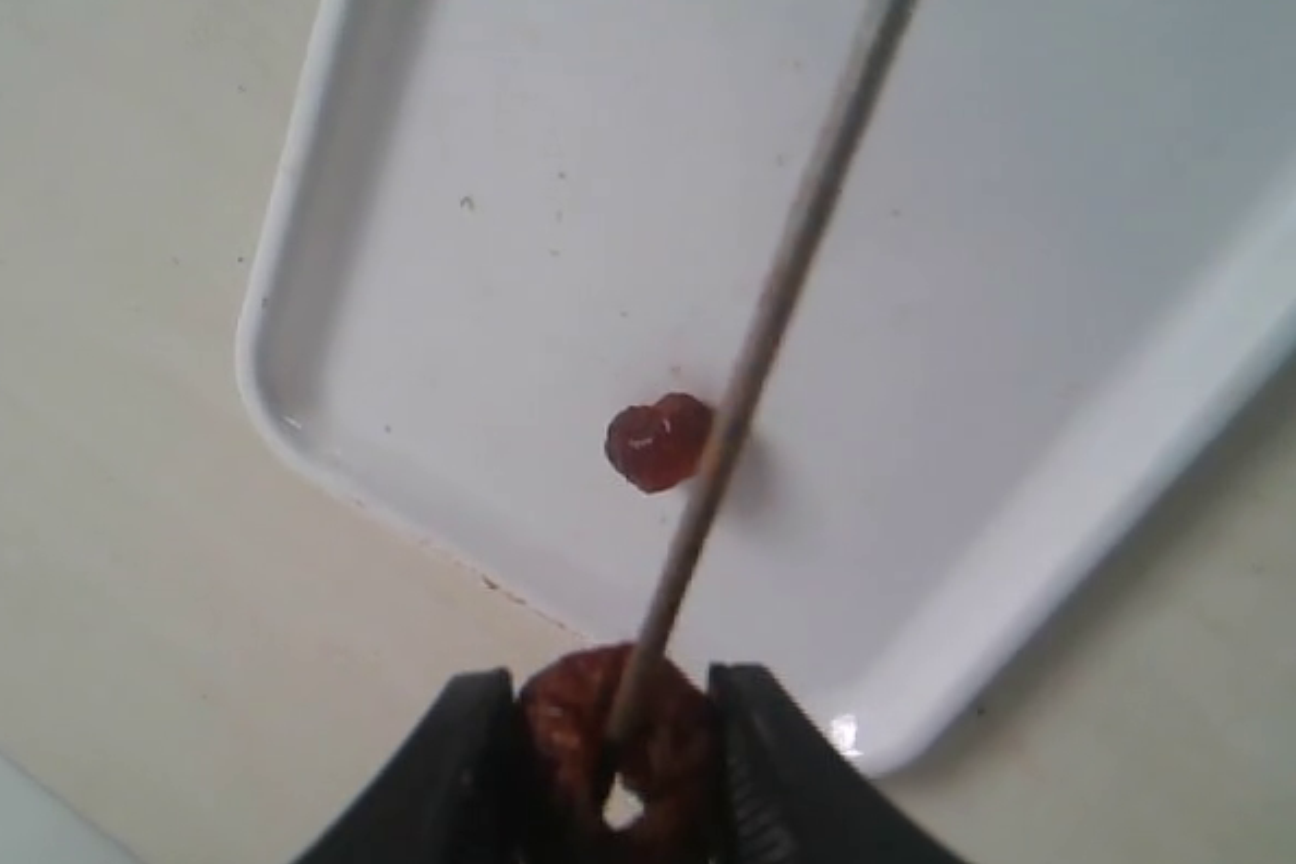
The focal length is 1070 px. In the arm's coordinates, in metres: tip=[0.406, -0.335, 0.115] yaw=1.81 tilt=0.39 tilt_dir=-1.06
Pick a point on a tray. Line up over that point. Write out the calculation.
Tray: at (533, 193)
Where the gripper would land: (609, 748)
Offset right in the image ~ -0.065 m
Offset up in the image ~ 0.030 m
Image right, in the arm's axes = (cos(yaw), sin(yaw)) = (cos(1.81), sin(1.81)) = (-0.237, 0.972)
Image up, in the arm's axes = (-sin(yaw), cos(yaw)) = (-0.972, -0.237)
Move = offset right * image right + offset up * image up = -0.065 * (-0.237, 0.972) + 0.030 * (-0.972, -0.237) = (-0.014, -0.070) m
Goal = tip + move = (0.406, -0.335) + (-0.014, -0.070) = (0.392, -0.405) m
Distance to move = sqrt((-0.014)**2 + (-0.070)**2) = 0.071 m
Lined up to begin with (within 0.02 m)? 0.071 >= 0.02, so no
